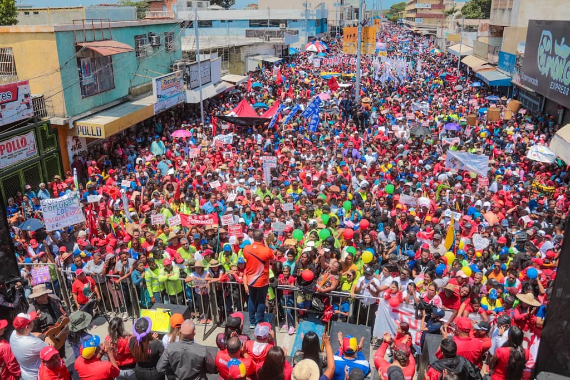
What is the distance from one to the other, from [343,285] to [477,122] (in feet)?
59.1

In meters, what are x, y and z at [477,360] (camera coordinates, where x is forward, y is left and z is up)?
(5.78, -2.38, -2.10)

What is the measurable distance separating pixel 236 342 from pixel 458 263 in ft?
16.0

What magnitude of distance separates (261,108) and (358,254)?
17537 millimetres

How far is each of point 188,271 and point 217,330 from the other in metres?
1.16

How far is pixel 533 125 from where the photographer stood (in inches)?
809

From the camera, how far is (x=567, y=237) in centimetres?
472

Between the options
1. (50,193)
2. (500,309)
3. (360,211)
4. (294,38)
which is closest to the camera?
(500,309)

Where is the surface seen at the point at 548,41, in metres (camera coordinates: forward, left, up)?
(20.64, -11.62, 6.55)

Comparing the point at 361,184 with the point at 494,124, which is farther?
the point at 494,124

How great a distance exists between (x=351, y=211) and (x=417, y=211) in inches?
64.8

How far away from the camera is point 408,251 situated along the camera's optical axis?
915cm

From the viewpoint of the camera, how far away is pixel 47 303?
6.88 meters

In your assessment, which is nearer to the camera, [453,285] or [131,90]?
[453,285]

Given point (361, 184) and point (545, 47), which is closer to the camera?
point (361, 184)

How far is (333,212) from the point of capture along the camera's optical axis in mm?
11078

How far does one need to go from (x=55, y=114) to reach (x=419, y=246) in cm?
1389

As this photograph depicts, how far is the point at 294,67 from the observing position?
43094 millimetres

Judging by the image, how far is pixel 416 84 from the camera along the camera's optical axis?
33.7 meters

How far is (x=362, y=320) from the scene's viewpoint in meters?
7.97

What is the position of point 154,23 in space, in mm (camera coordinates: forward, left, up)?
(23844, 6645, 8473)

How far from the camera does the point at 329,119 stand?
2298 centimetres

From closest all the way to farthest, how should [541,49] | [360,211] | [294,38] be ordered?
[360,211] → [541,49] → [294,38]
